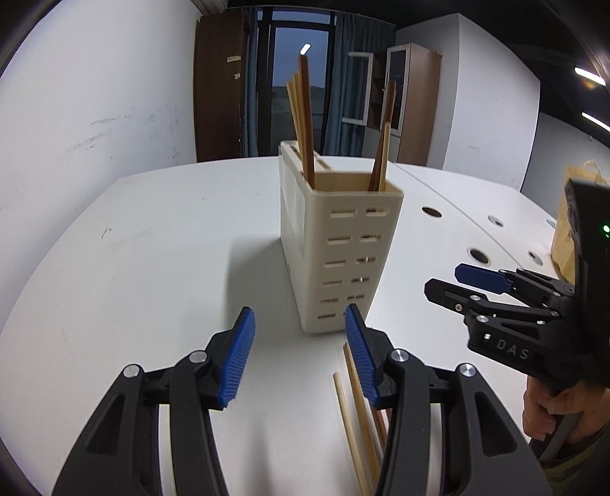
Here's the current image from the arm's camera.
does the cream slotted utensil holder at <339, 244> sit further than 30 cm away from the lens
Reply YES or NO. NO
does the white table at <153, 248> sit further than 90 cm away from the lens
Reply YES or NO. NO
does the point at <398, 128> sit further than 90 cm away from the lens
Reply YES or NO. YES
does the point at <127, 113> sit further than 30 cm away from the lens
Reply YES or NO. YES
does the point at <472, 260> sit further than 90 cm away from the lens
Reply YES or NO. NO
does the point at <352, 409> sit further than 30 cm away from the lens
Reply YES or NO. NO
